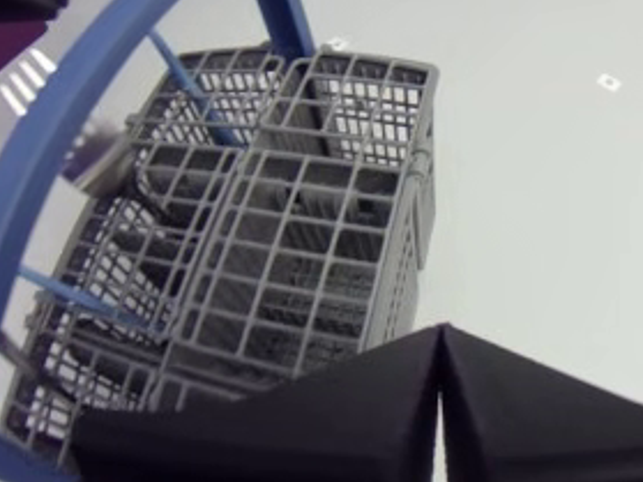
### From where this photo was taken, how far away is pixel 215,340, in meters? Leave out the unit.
0.192

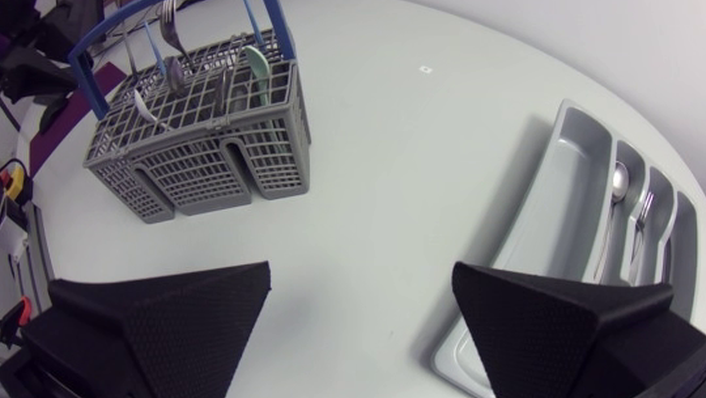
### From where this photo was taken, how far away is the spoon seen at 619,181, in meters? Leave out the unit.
0.269

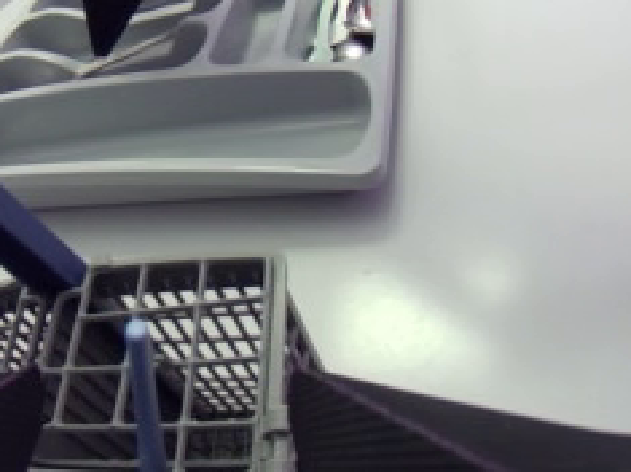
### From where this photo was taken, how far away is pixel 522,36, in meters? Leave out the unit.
0.384

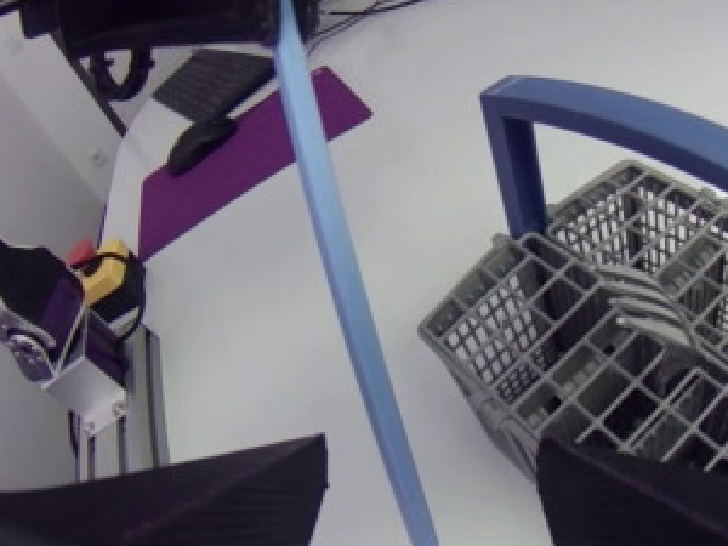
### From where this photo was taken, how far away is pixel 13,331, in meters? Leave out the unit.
0.386

